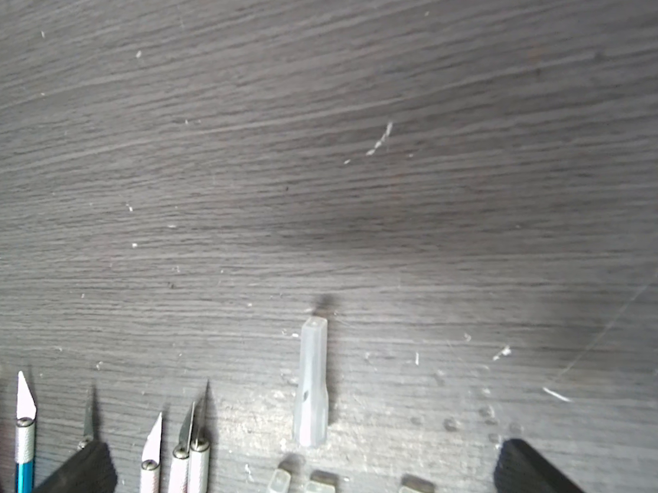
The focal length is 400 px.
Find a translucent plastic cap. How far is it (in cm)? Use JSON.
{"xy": [310, 413], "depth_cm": 13.9}
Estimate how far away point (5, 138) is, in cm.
19.4
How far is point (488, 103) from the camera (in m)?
0.12
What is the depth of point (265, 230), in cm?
14.8
